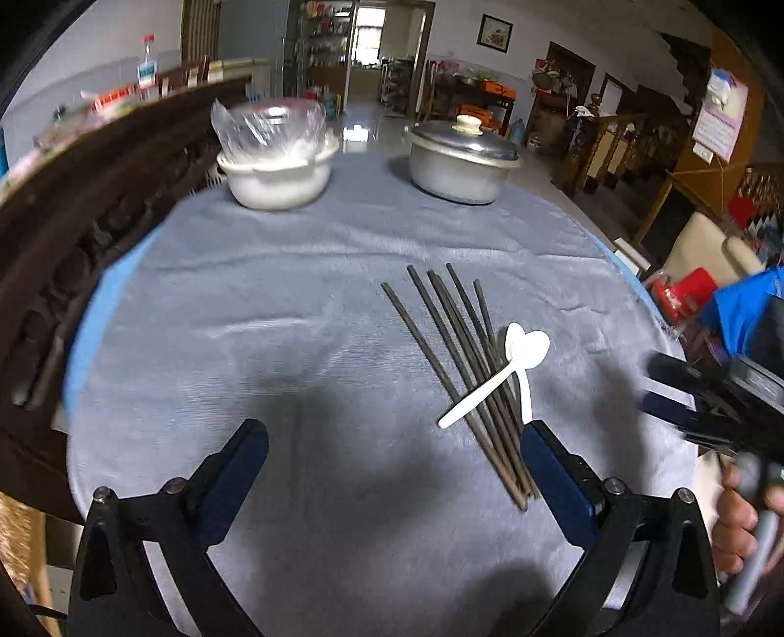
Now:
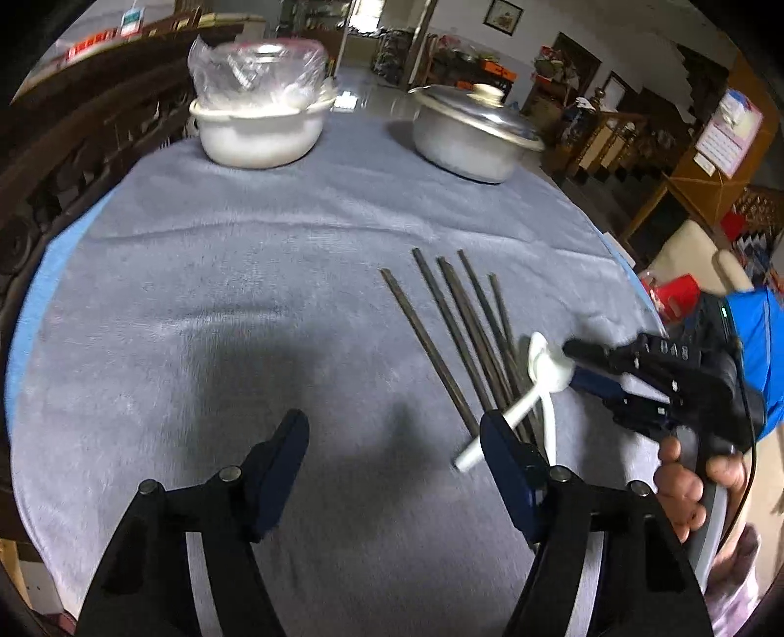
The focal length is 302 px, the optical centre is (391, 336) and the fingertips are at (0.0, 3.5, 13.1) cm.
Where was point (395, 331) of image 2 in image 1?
[392, 328]
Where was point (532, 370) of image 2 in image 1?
[508, 352]
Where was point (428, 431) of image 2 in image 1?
[418, 399]
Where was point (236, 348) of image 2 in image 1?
[270, 344]
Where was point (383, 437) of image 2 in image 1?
[382, 403]
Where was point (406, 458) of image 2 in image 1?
[399, 418]
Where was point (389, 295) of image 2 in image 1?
[388, 302]
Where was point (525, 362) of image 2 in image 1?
[502, 347]
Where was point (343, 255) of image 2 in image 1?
[352, 274]
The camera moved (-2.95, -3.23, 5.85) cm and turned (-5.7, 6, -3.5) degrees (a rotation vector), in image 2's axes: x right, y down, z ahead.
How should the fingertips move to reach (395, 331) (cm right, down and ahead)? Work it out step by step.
In image 1: (392, 328)
Lens distortion: small
With the camera's turn undone = (392, 328) rotated by (5.7, -6, 3.5) degrees = (362, 297)
Parallax in y = 297 − 331 = -34 px
Pixels from centre = 297 − 336 = -39 px
Depth = (focal length × move down − pixels from centre × move ahead) ÷ parallax = (302 × (-3.23) − (-39) × 5.85) ÷ (-34) = (-975.46 − (-228.15)) ÷ (-34) = -747.31 ÷ (-34) = 22.0 cm
Right of the camera = (x − centre x) × depth ÷ focal length = (395 − 391) × 22.0 ÷ 302 = 0.3 cm
Down from the camera = (y − centre y) × depth ÷ focal length = (331 − 336) × 22.0 ÷ 302 = -0.4 cm
From the fingertips = (right, down, depth) − fingertips = (0.3, -0.4, 22.0) − (0.0, 3.5, 13.1) = (0.3, -3.9, 8.9) cm
If I closed now, would that point be between the fingertips? no
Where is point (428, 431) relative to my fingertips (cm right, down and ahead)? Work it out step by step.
In image 1: (418, 399)
Lens distortion: small
With the camera's turn undone = (418, 399) rotated by (5.7, -6, 3.5) degrees = (383, 369)
Parallax in y = 369 − 431 = -62 px
Pixels from centre = 369 − 336 = 33 px
Depth = (focal length × move down − pixels from centre × move ahead) ÷ parallax = (302 × (-3.23) − 33 × 5.85) ÷ (-62) = (-975.46 − 193.05) ÷ (-62) = -1168.51 ÷ (-62) = 18.8 cm
Right of the camera ≈ 2.4 cm
Down from the camera ≈ 6.2 cm
From the fingertips = (right, down, depth) − fingertips = (2.4, 6.2, 18.8) − (0.0, 3.5, 13.1) = (2.4, 2.7, 5.7) cm
If I closed now, would that point be between the fingertips? no
